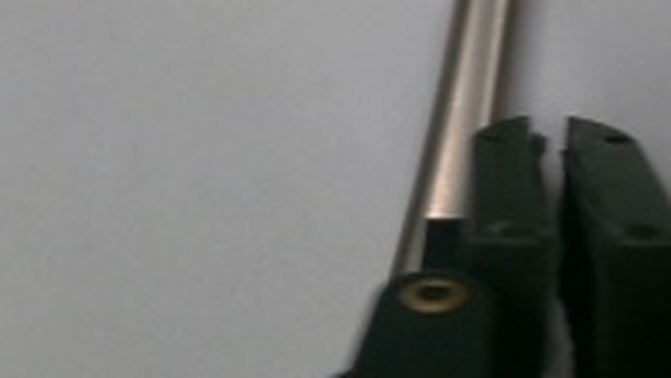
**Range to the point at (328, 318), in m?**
Roughly 0.116 m

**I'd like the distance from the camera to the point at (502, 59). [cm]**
Roughly 11.6 cm

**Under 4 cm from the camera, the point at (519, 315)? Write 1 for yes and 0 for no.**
0

